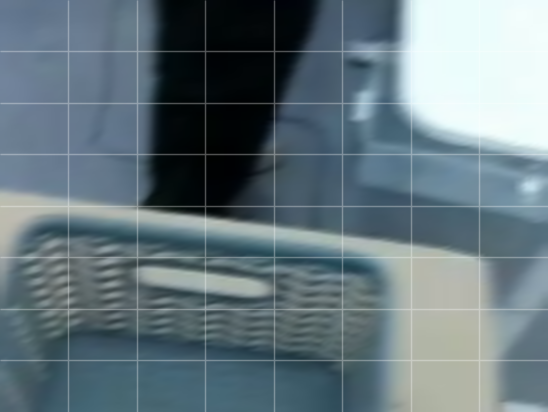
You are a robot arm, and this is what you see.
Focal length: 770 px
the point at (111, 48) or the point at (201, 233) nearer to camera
The point at (201, 233)
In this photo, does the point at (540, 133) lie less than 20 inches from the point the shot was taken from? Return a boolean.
False
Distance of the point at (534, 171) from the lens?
About 68 inches
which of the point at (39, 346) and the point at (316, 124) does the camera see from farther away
The point at (316, 124)
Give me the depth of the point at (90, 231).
About 18 inches
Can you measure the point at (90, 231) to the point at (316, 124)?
About 58 inches
